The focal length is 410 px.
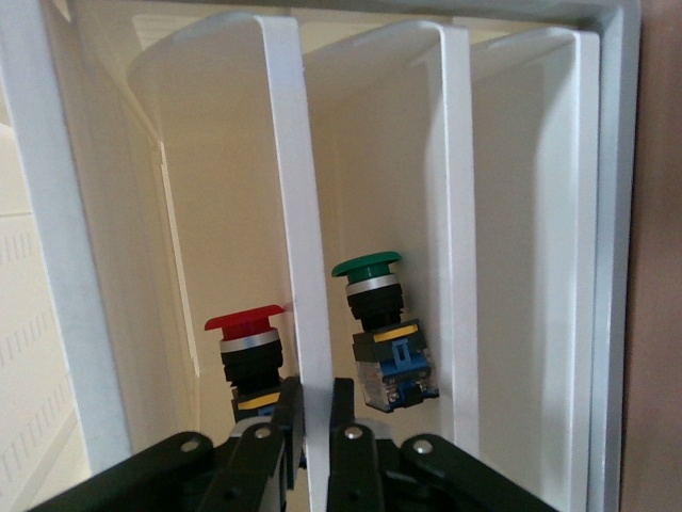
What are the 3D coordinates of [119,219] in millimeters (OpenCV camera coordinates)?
(-85, -16, 156)

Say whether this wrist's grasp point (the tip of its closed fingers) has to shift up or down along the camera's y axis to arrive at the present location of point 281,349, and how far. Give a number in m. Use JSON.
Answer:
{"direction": "up", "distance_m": 0.020}

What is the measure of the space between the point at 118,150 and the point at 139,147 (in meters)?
0.077

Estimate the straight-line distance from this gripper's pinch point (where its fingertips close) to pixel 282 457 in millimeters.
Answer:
52

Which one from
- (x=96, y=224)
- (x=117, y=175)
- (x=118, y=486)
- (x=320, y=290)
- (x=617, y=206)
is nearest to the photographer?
(x=118, y=486)

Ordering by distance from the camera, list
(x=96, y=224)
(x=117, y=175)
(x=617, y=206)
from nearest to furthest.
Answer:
(x=96, y=224) < (x=117, y=175) < (x=617, y=206)

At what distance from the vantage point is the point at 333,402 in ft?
0.462

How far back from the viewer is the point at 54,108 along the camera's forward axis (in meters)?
0.106

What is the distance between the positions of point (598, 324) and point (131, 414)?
20.0cm

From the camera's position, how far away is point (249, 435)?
0.386 ft

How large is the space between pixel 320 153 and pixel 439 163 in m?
0.161

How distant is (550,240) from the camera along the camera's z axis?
0.207m

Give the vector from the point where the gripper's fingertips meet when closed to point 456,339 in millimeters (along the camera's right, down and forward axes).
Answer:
(58, -29, 10)

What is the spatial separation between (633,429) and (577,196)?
11.7 centimetres

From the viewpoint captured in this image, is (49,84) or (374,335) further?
(374,335)

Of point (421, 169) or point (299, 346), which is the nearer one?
point (299, 346)

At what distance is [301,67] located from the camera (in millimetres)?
128

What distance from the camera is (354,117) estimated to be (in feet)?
0.811

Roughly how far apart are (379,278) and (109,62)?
0.501 ft

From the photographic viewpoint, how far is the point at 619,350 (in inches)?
7.73

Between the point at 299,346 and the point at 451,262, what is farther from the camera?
the point at 451,262

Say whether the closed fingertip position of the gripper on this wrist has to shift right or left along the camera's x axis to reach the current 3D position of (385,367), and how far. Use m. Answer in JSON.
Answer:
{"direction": "right", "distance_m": 0.031}

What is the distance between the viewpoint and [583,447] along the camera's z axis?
208mm

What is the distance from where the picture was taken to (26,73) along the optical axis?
0.103m

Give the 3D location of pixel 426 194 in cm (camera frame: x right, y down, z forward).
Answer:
(3.6, -2.9, 18.1)

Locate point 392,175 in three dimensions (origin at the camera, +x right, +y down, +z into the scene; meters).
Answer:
(0.025, -0.044, 0.212)

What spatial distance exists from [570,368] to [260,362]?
0.499 feet
